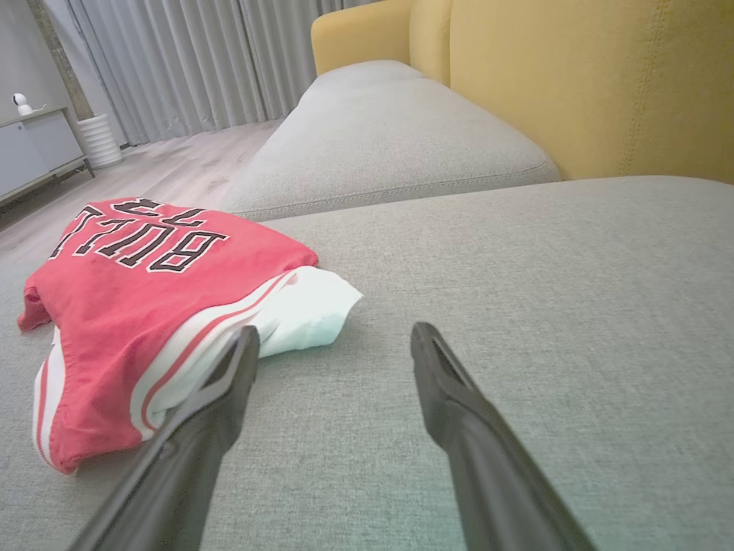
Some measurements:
[INFO] pixel 53,282 camera depth: 9in.
[INFO] pixel 537,203 depth estimate: 14in.
[INFO] pixel 290,61 depth: 128in.
[INFO] pixel 360,66 distance from lens: 85in.
[INFO] pixel 69,55 camera distance: 112in.
[INFO] camera depth of pixel 563,81: 24in.
[INFO] distance from pixel 53,282 to pixel 537,203: 15in.
